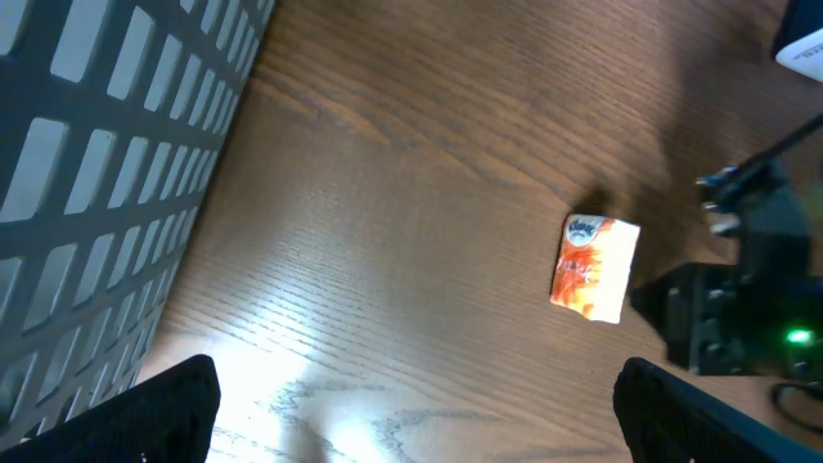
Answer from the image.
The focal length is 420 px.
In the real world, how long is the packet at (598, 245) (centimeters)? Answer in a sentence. I'd put the packet at (598, 245) at 7.4 centimetres.
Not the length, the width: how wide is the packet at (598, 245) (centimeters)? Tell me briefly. Roughly 5.2 centimetres.
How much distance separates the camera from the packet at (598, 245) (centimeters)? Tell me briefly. 30.9 centimetres, roughly.
